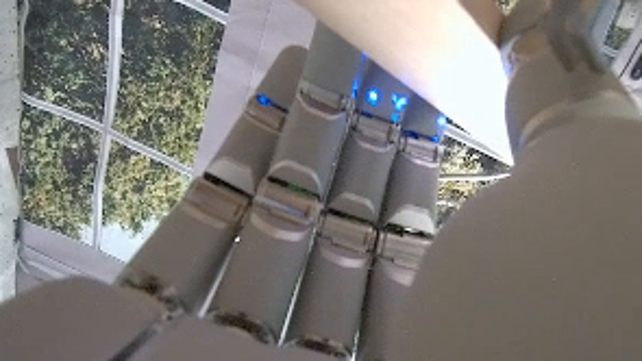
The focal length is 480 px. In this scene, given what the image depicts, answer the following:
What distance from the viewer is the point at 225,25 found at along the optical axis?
0.580m

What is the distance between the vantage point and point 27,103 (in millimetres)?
656

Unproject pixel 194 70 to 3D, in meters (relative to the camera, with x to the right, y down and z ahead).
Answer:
(-0.147, -0.118, 0.604)

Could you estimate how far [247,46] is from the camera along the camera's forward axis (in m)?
0.583

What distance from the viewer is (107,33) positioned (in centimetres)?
60.4

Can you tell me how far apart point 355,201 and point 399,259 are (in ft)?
0.057

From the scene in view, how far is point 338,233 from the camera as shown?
113 millimetres

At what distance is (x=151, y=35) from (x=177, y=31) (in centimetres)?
3.2

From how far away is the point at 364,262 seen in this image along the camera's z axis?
0.365ft

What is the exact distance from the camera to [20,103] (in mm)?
656

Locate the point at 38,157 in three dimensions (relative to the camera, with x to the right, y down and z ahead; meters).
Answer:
(-0.373, -0.024, 0.687)

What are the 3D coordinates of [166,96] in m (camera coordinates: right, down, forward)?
(-0.186, -0.092, 0.623)

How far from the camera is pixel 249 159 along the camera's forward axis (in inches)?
4.62

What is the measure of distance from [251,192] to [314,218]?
1.6 centimetres

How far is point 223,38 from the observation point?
1.920ft
